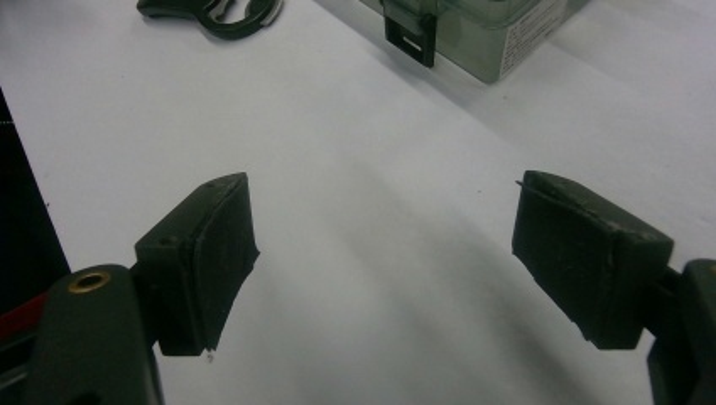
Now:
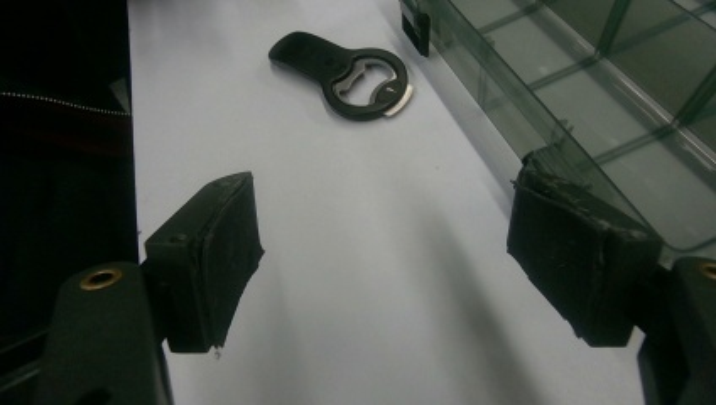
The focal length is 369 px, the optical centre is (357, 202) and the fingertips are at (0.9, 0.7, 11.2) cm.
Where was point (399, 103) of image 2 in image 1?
[273, 10]
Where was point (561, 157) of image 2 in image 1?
out of view
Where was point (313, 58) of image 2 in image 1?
out of view
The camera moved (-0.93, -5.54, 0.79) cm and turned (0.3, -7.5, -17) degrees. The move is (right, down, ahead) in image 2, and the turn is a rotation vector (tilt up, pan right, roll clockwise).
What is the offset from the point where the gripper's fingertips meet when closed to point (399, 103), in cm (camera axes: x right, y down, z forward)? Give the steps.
Same point in image 1: (273, 10)
Lens distortion: small
Corrected for the turn = (273, 10) rotated by (-0.3, 7.5, 17) degrees = (380, 6)
Parallax in y = 6 - 103 = -97 px
Pixels from centre = 6 - 202 = -196 px
Depth = (focal length * move down - pixels from centre * move ahead) / parallax = (369 * (-5.54) - (-196) * 0.79) / (-97) = (-2044.26 - (-154.84)) / (-97) = -1889.42 / (-97) = 19.5 cm
Right of the camera = (x - centre x) * depth / focal length = (399 - 357) * 19.5 / 369 = 2.2 cm
Down from the camera = (y - centre y) * depth / focal length = (103 - 202) * 19.5 / 369 = -5.2 cm
From the fingertips = (right, down, depth) - fingertips = (2.2, -5.2, 19.5) - (0.9, 0.7, 11.2) = (1.3, -5.9, 8.3) cm
Between the fingers? no
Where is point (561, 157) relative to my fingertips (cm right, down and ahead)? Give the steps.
Same point in image 1: out of view, so can't triangulate
Estimated depth ~ 12.2 cm
Right of the camera = (x - centre x) * depth / focal length = (561 - 357) * 12.2 / 369 = 6.7 cm
Down from the camera = (y - centre y) * depth / focal length = (157 - 202) * 12.2 / 369 = -1.5 cm
From the fingertips = (right, down, depth) - fingertips = (6.7, -1.5, 12.2) - (0.9, 0.7, 11.2) = (5.8, -2.2, 1.0) cm
Between the fingers? no
